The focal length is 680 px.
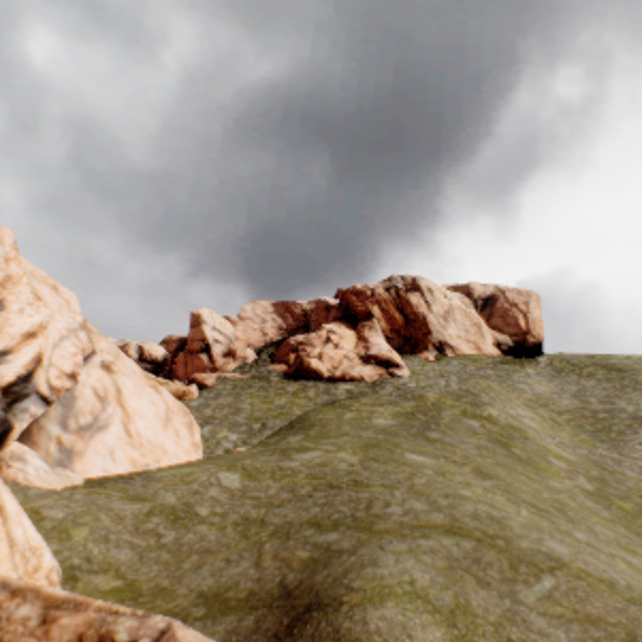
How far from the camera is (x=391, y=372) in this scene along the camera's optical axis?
68576 mm

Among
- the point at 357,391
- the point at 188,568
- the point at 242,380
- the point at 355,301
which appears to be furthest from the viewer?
the point at 355,301

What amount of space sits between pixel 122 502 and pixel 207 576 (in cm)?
487

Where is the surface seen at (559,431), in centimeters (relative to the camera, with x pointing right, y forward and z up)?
(1489, 4168, -691)

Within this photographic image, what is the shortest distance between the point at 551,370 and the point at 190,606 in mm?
63087

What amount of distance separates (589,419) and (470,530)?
37.4m

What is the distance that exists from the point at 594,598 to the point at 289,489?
9.21 metres

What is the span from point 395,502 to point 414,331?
60615 mm

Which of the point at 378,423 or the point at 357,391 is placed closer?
the point at 378,423

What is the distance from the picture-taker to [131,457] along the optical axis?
80.1 feet

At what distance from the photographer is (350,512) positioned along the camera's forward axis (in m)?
16.4

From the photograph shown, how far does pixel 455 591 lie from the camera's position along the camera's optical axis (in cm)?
1164

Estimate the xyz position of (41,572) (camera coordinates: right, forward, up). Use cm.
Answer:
(-518, 1300, -471)

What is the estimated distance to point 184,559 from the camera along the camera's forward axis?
1506 centimetres

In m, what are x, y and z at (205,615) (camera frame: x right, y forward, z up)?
(-2.03, 12.36, -5.29)

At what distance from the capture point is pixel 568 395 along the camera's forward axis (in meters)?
59.4

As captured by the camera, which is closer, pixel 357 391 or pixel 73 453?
pixel 73 453

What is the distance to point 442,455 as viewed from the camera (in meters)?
25.1

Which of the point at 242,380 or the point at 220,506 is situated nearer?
the point at 220,506

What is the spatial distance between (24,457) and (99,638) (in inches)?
390

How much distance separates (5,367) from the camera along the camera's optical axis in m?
18.0

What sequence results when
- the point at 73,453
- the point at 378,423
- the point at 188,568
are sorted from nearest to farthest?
1. the point at 188,568
2. the point at 73,453
3. the point at 378,423

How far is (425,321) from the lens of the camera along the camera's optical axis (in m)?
77.2
